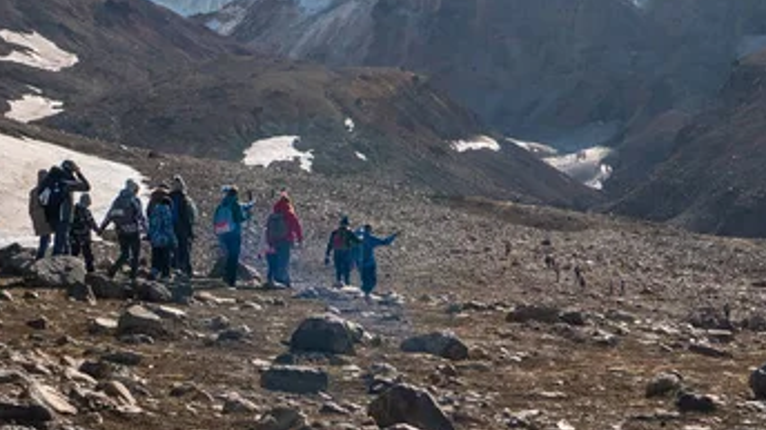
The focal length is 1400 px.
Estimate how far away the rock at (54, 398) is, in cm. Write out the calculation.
Endpoints: (28, 384), (75, 414)
Real size ≈ 44.8 cm
Apparent size = √((75 − 28)² + (414 − 384)²) = 56 px
Depth = focal length × real size ÷ apparent size = 1400 × 44.8 ÷ 56 = 1120.0 cm
